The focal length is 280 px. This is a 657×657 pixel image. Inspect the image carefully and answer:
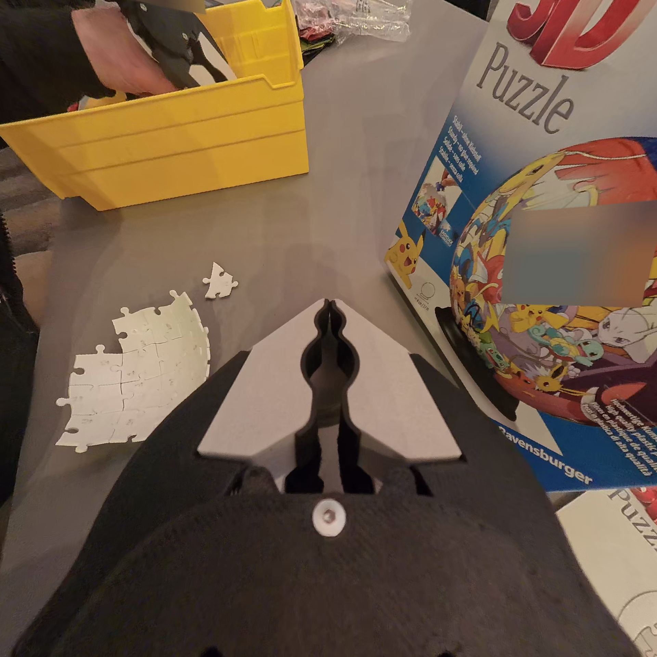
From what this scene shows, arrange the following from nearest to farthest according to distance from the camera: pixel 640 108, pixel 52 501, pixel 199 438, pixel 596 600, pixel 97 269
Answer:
pixel 596 600 < pixel 199 438 < pixel 640 108 < pixel 52 501 < pixel 97 269

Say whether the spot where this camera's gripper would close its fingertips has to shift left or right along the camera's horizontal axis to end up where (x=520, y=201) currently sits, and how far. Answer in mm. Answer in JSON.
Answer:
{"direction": "right", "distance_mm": 90}

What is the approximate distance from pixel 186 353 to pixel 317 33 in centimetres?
61.8

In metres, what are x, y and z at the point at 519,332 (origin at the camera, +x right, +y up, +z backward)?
(0.100, -0.002, -0.144)

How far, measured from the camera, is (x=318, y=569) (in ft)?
0.143

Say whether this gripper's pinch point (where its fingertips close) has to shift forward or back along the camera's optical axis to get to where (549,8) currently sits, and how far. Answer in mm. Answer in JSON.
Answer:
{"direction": "back", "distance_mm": 47}

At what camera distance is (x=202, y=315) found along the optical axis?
25.4 centimetres

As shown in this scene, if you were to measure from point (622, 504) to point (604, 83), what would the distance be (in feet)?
0.689

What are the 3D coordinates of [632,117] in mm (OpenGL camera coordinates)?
(102, 71, -92)

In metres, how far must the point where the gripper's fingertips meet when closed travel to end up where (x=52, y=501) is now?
0.241

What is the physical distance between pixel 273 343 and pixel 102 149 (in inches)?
12.84

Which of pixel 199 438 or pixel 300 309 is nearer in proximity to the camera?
pixel 199 438

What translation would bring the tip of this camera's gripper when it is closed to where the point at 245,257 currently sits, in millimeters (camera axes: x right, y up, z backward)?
(-85, 58, -130)

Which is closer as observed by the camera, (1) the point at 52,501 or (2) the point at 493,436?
(2) the point at 493,436

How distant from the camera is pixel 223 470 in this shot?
0.199 feet

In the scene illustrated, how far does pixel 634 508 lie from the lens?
15.7 centimetres

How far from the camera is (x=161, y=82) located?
29.9cm

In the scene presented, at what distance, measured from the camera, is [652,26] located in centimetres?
8.4

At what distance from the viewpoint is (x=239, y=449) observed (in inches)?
2.54

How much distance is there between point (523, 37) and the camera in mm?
115

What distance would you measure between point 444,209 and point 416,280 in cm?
5.3

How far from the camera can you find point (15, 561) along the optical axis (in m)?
0.179

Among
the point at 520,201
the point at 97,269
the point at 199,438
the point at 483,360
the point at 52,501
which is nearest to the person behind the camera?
the point at 199,438

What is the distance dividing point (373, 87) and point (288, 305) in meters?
0.395

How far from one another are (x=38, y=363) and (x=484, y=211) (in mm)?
371

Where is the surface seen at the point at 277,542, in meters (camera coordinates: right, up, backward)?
(-0.009, -0.036, -0.046)

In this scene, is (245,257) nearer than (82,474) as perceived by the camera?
No
